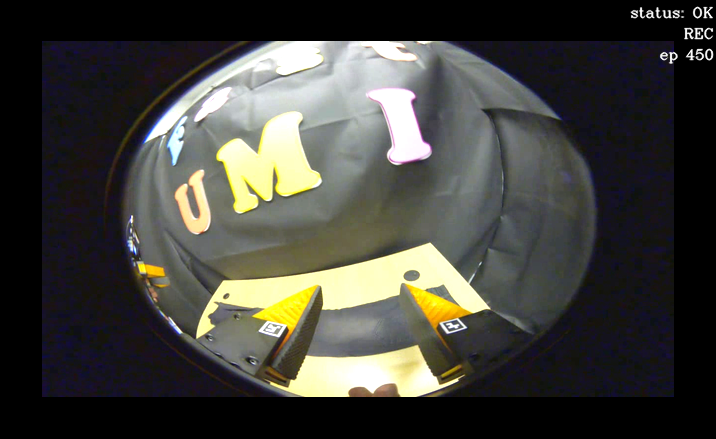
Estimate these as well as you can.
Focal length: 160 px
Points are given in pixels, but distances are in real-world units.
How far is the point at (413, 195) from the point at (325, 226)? 13.2 in
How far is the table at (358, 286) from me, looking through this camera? 18.5 in
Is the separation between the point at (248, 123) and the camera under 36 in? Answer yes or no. yes
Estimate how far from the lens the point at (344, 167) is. 18.7 in
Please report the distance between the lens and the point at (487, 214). 21.4 in
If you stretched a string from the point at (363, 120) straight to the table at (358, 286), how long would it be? 23.9 in
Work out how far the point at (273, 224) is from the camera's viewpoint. 20.8 in
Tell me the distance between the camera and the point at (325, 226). 21.5 in
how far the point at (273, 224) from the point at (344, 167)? 13.7 in
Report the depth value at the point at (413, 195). 20.8 in
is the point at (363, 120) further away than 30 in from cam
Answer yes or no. no
